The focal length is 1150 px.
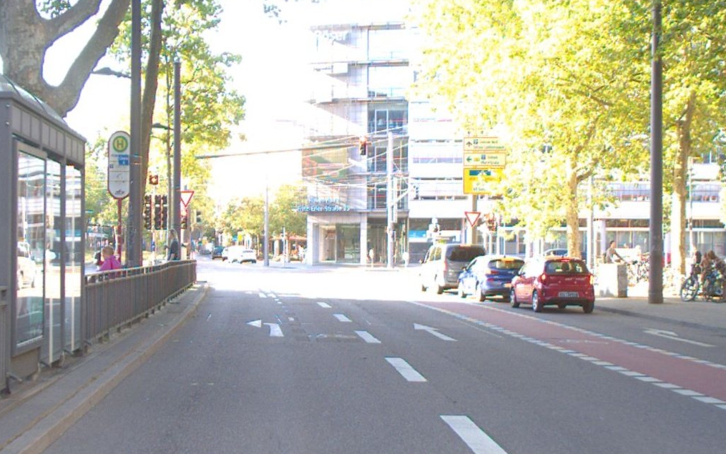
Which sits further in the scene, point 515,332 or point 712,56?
point 712,56

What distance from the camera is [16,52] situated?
1594cm

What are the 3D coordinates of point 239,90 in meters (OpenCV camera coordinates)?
(-4.36, -4.58, 40.50)

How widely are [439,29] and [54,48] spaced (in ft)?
127

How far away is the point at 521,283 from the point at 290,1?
10.5 meters

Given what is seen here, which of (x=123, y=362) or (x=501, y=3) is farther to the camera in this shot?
(x=501, y=3)

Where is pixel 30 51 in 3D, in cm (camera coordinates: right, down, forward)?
(-464, -234, 1594)

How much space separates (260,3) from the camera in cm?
2886

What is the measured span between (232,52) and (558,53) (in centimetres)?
1105

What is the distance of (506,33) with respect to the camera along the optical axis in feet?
145

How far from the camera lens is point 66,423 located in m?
9.42

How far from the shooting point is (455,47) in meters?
51.5

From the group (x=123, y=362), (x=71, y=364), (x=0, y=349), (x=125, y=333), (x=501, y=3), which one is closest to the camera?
(x=0, y=349)

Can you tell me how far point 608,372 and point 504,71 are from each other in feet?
85.9

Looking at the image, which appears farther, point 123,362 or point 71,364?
point 123,362

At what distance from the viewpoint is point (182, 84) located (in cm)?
4099

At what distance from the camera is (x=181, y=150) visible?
36119 millimetres

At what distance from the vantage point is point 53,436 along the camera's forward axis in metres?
8.72

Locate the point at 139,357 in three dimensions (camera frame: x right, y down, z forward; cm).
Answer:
(-287, 160, 1466)

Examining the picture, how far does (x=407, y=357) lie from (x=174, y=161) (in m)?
25.5

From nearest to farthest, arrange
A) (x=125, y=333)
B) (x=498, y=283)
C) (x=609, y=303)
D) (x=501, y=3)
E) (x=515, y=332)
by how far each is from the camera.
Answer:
1. (x=125, y=333)
2. (x=515, y=332)
3. (x=609, y=303)
4. (x=498, y=283)
5. (x=501, y=3)

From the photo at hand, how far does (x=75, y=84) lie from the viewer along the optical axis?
16430 millimetres

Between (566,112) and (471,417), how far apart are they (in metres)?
31.2
